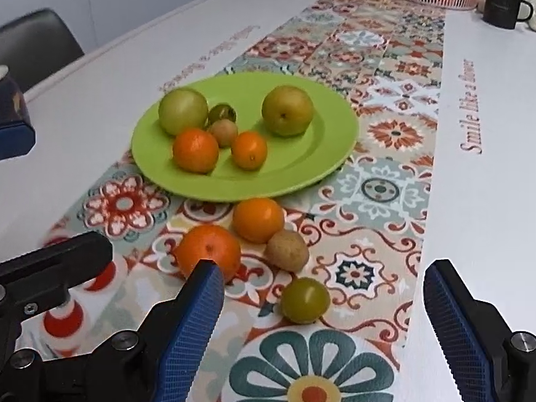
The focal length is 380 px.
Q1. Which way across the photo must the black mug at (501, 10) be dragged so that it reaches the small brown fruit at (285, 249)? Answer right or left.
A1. left

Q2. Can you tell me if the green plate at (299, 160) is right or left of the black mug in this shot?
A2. left

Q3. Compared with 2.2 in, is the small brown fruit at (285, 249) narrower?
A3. yep

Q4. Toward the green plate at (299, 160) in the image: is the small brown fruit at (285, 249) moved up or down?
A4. up

